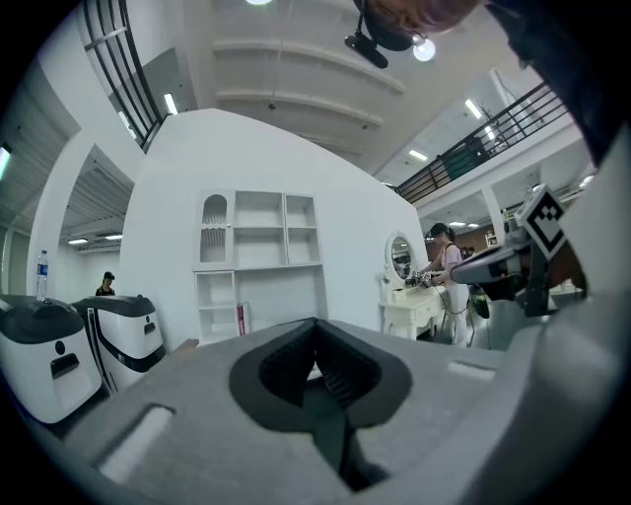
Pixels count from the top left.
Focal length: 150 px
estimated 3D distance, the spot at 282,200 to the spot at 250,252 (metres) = 0.53
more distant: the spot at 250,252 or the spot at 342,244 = spot at 342,244
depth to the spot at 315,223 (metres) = 1.30
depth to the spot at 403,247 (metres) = 1.93
